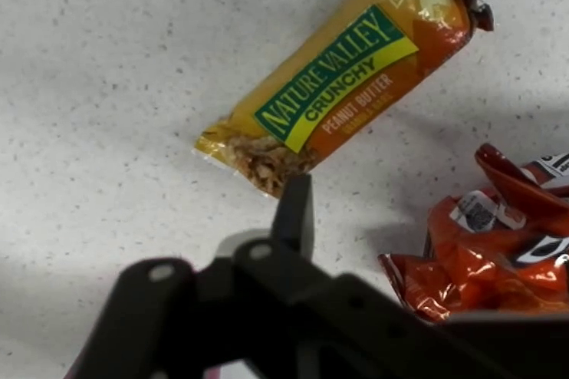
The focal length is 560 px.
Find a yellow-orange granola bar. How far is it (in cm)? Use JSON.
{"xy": [339, 74], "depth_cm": 22.0}
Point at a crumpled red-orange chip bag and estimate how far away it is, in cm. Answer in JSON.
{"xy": [515, 243], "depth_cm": 21.8}
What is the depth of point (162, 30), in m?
0.232
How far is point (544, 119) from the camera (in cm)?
25.2
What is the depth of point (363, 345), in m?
0.083
